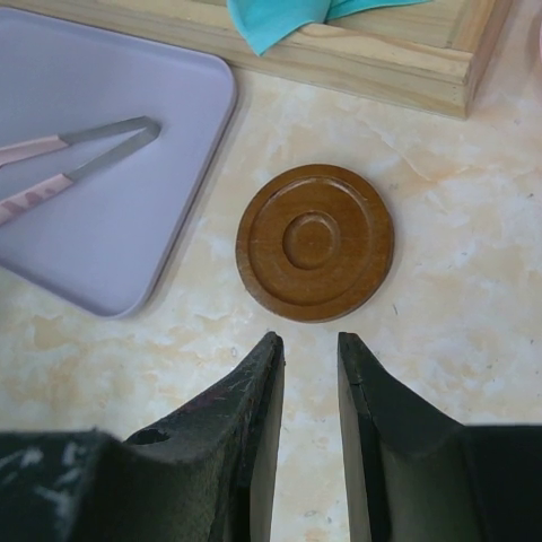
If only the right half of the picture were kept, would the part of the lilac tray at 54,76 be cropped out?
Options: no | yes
yes
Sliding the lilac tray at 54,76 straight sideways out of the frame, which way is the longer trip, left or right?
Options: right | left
right
